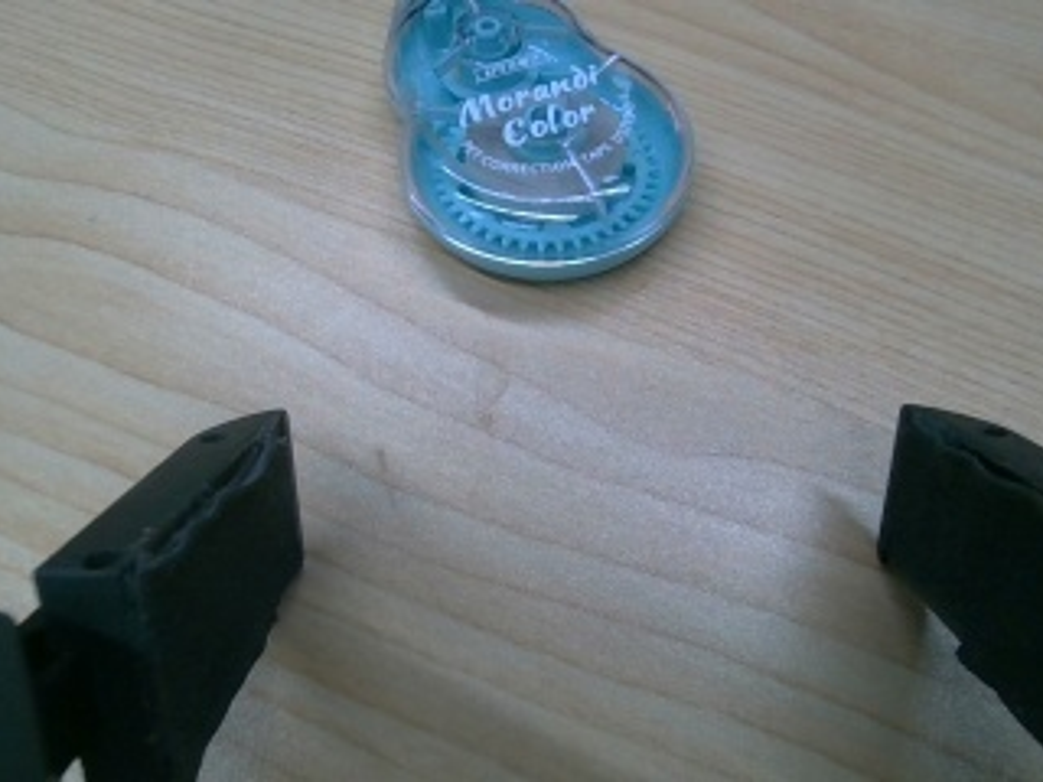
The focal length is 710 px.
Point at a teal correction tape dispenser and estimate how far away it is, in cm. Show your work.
Position in the image: (549, 131)
Edges: (405, 140), (689, 140)
Span in pixels = 689 − 405 = 284 px
True span ≈ 5.2 cm
Distance = focal length × true span ÷ span in pixels = 710 × 5.2 ÷ 284 = 13.0 cm
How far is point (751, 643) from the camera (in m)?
0.095
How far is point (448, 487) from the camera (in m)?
0.105
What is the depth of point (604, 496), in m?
0.105
